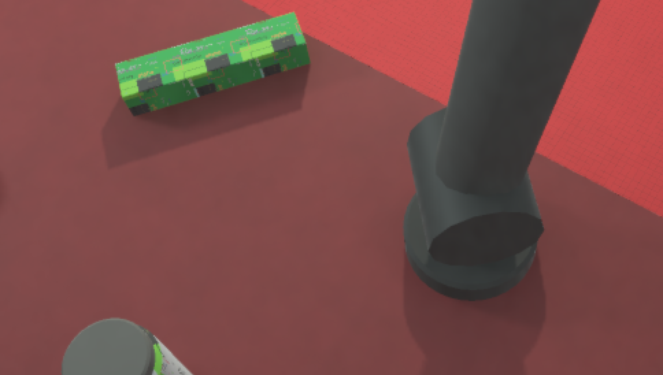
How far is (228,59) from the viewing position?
33.75 inches

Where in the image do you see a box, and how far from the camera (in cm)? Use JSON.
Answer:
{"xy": [211, 63], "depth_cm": 85.7}

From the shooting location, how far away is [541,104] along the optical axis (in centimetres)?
50.6

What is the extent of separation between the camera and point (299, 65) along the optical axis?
0.884 metres

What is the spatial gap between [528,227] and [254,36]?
39.5 cm

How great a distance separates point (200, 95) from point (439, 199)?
36.0 centimetres

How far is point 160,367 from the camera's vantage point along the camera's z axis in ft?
2.008

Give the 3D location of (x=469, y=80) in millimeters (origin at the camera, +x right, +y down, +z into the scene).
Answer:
(90, -71, 513)

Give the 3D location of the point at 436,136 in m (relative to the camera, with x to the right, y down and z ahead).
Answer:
(0.086, -0.042, 0.645)

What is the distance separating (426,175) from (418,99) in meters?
0.221

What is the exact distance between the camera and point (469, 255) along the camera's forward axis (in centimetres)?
65.8

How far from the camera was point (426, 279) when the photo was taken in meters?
0.725

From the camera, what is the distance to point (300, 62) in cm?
88.1

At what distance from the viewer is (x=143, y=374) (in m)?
0.592
